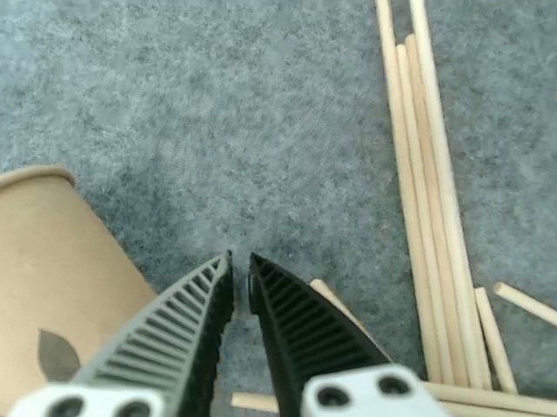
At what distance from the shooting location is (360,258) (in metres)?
0.171

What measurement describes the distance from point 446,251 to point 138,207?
0.132 meters

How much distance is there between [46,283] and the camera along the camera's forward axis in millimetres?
100

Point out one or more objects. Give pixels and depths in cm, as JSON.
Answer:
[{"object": "cup", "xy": [51, 260], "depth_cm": 10.3}]

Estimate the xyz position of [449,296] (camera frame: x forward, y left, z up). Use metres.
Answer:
(0.166, -0.072, -0.037)

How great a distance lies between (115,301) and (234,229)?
0.066 metres

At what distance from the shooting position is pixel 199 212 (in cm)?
16.8

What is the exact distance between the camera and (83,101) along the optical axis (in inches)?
6.77

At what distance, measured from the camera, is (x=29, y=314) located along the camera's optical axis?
9.5 centimetres

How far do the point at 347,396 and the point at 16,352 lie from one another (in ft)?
0.253

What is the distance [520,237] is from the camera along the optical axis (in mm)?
177

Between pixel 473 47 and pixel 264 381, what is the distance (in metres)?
0.181

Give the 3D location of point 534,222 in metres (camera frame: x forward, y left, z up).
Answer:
(0.178, -0.117, -0.006)

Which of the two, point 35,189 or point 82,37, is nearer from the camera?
point 35,189

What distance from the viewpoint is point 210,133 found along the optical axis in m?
0.174

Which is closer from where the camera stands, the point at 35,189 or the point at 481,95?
the point at 35,189

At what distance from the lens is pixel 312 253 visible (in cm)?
16.9
